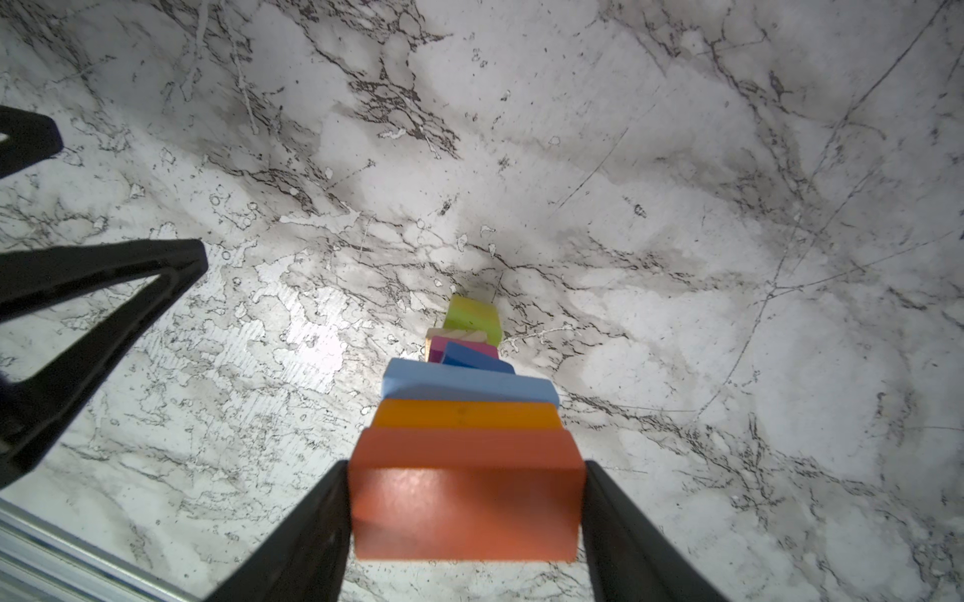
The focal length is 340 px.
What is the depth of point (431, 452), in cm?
8.9
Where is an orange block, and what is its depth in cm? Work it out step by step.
Location: (457, 494)
Edge pixels: (349, 493), (581, 495)
Span in the image = sqrt((581 - 349)**2 + (495 - 493)**2) = 232 px
Real span ~ 5.9 cm
Depth = focal length * real span / span in the image = 340 * 5.9 / 232 = 8.6 cm
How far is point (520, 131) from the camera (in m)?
0.191
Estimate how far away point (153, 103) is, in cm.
18.9
